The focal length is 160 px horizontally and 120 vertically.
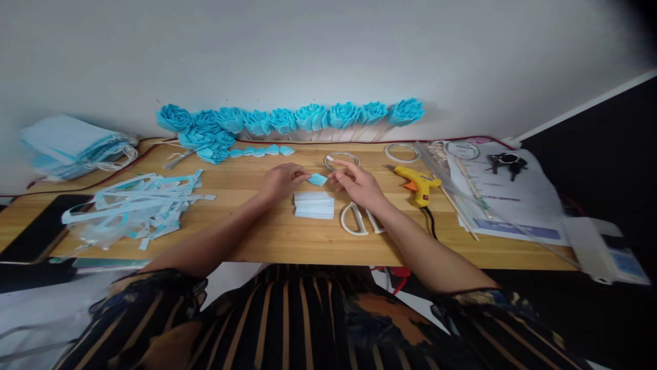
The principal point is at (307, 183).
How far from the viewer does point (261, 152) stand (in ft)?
1.391

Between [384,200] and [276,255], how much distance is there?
8.97 inches

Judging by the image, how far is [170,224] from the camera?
0.315 meters

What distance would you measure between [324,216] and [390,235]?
12.3 cm

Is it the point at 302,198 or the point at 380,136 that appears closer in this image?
the point at 302,198

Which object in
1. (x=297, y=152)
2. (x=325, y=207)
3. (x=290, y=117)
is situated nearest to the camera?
(x=325, y=207)

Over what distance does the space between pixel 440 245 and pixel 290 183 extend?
0.274 m

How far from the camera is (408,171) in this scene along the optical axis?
0.373m

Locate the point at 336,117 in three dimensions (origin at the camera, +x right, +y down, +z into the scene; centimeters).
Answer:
(6.2, -18.5, 33.9)

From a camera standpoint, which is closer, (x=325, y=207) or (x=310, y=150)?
(x=325, y=207)

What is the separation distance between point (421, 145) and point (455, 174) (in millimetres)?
130

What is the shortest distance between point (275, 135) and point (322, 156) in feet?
0.525

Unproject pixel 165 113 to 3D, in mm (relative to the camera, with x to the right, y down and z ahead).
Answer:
(-268, -179, 306)

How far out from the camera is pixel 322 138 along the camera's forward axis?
0.459 meters

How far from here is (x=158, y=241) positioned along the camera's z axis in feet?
1.009

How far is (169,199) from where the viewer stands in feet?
1.082

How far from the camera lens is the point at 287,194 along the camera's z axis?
30.7cm

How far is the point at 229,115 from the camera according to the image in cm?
35.6

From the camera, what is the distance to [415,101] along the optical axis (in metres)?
0.320

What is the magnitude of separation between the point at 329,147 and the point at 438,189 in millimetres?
294

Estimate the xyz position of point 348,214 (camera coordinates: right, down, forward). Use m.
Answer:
(0.087, 0.083, 0.337)

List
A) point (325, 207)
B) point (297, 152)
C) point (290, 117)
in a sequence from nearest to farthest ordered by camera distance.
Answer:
point (325, 207), point (290, 117), point (297, 152)
